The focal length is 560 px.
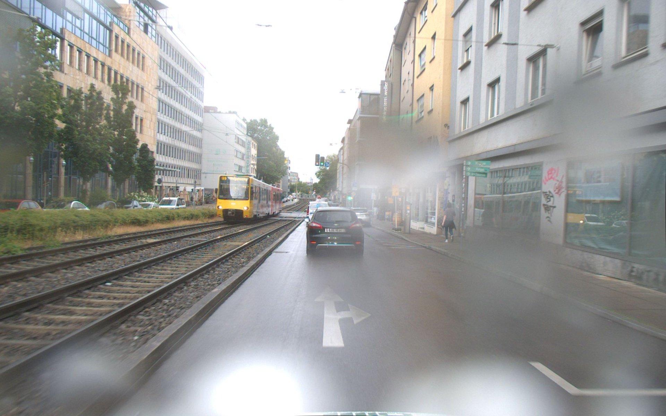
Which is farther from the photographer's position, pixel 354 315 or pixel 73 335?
pixel 354 315

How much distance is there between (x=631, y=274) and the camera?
11364 millimetres

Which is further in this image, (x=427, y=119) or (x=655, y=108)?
(x=427, y=119)

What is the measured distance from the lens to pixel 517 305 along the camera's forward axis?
30.5 ft

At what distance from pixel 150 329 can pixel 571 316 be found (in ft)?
19.7

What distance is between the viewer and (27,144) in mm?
29015

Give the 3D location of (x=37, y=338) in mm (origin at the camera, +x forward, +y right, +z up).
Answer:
(6681, -3584, -1518)

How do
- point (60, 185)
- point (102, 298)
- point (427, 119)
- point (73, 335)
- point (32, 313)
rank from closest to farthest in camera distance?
point (73, 335)
point (32, 313)
point (102, 298)
point (427, 119)
point (60, 185)

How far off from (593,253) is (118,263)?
11225 mm

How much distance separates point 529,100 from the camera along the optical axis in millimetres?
18122

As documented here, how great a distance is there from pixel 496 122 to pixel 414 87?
19.8 metres

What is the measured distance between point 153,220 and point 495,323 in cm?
2392

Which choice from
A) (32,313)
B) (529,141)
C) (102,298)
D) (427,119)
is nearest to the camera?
(32,313)

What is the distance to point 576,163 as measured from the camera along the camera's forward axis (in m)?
14.1

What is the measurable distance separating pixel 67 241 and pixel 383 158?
36282 mm

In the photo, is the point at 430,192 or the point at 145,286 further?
the point at 430,192

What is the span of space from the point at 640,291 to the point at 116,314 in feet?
28.9

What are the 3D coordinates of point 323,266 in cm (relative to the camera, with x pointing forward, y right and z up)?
(1462, -39, -154)

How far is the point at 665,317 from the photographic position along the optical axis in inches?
305

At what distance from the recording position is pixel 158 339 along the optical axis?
6.16 m

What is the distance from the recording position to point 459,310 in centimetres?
873

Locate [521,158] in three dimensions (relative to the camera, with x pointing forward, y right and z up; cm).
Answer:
(1777, 580, 140)

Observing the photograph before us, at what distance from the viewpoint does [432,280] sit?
12240 millimetres
